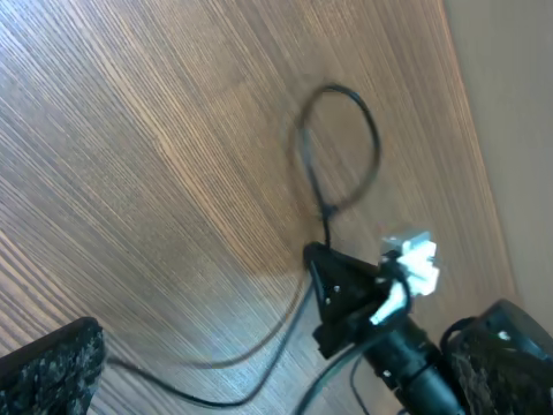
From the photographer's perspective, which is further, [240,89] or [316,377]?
[316,377]

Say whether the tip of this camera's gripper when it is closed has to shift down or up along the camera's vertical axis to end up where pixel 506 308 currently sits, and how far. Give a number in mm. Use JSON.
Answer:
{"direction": "down", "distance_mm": 41}

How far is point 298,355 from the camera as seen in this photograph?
0.431 m

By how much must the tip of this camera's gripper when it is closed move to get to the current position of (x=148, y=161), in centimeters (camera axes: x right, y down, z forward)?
(-10.6, -7.1, 21.3)

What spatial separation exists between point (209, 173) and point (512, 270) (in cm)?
59.6

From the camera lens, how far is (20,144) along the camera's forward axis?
0.861ft

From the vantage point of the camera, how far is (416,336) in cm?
31.0

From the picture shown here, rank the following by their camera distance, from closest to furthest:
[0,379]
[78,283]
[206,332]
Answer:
1. [0,379]
2. [78,283]
3. [206,332]

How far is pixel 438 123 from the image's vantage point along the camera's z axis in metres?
0.482

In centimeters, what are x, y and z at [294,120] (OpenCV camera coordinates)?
(1.8, -8.6, 37.1)

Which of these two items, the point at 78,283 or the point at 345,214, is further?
the point at 345,214

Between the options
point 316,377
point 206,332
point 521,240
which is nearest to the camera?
point 206,332

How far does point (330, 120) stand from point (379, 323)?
0.209m

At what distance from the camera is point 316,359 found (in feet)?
1.463

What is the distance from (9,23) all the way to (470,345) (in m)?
0.314

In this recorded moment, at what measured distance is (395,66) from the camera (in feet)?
1.397

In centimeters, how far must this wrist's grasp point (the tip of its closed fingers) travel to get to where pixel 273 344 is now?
33.4

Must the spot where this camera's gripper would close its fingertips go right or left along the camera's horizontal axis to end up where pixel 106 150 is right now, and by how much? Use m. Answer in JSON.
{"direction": "left", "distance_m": 0.133}

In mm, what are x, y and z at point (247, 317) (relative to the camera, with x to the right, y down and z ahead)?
(-30, 113, 385)

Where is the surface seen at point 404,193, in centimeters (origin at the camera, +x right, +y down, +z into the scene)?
(16.4, -1.8, 47.3)

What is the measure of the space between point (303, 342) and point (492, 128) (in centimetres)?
38.7

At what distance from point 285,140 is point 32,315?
0.258 meters

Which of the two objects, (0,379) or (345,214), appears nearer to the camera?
(0,379)

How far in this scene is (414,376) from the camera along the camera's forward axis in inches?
11.61

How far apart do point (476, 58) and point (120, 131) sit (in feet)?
1.410

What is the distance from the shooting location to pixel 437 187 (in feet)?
1.654

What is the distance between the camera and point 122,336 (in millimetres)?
323
